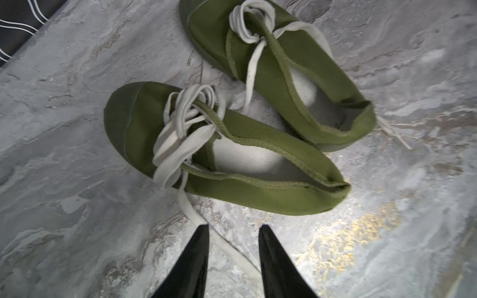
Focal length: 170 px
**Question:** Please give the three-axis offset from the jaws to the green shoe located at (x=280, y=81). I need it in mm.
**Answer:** 42 mm to the right; 65 mm up; 97 mm forward

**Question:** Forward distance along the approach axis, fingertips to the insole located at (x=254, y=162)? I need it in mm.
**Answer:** 111 mm

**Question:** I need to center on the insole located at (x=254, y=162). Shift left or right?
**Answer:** right

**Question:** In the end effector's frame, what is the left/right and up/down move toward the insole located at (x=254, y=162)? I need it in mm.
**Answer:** 24 mm to the right; 26 mm down

